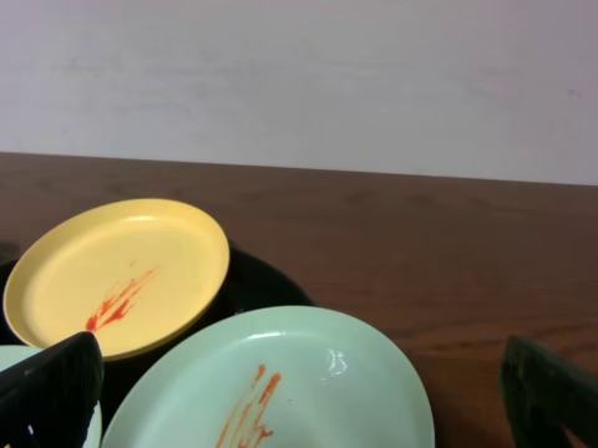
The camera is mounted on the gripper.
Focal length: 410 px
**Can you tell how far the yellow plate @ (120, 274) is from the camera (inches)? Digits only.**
14.9

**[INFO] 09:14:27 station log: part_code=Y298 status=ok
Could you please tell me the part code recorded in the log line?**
The part code is Y298.

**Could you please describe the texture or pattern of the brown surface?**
It has a dark wood-grain pattern.

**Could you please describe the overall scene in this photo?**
Several plates in pale colours sit on a dark brown wooden surface, with a plain, light wall behind them. Some of the plates have reddish smears on them, and a black item lies partly beneath them. Dark gripper fingers show at the left and right edges.

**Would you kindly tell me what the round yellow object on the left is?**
It is a yellow plate.

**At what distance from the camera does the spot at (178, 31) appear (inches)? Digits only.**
21.3

